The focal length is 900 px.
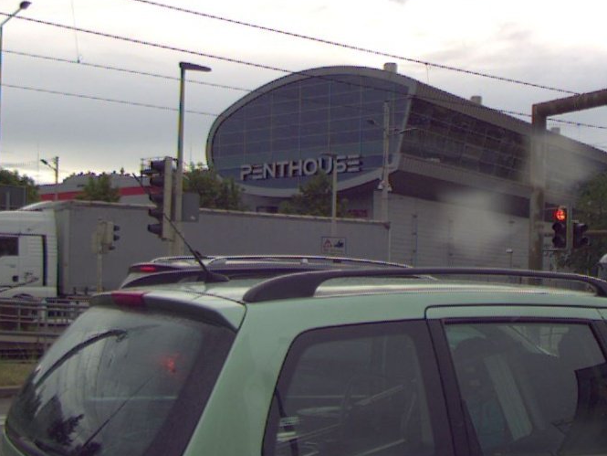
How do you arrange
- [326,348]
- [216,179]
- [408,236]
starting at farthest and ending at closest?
[408,236] > [216,179] > [326,348]

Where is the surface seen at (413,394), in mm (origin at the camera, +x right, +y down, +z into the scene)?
(377, 542, 3012)

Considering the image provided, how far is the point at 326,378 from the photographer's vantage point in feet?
8.35

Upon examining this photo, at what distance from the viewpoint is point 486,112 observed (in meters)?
76.2

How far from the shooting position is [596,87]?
18.2m

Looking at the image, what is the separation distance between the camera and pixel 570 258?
6662cm

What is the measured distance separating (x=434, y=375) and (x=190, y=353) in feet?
3.52

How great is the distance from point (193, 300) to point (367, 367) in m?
0.82

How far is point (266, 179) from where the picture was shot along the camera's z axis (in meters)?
75.1

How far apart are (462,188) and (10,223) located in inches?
2200

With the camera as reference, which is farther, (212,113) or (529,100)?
(212,113)

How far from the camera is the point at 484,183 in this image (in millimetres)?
79257

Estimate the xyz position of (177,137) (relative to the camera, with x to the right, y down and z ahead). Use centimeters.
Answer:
(-224, -154, 1615)

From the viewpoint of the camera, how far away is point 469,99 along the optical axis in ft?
241

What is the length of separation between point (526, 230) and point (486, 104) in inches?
2287

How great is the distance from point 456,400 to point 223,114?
3008 inches

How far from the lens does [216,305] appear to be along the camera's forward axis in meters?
2.38

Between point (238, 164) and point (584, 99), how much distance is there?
194 feet

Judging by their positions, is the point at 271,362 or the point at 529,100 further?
the point at 529,100

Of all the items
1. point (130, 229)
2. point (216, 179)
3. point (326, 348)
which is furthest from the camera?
point (216, 179)

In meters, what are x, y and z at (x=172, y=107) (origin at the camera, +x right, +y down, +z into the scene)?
(-2.28, -2.02, 16.00)

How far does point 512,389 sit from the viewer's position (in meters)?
3.04
